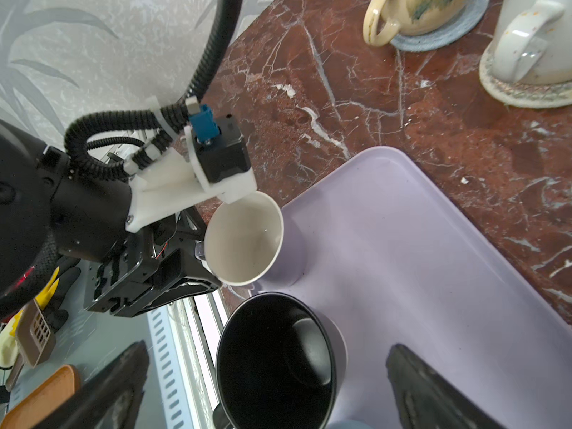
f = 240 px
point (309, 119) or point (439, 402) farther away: Point (309, 119)
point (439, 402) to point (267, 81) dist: 44.1 centimeters
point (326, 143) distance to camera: 32.9 centimeters
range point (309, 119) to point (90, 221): 29.5 centimeters
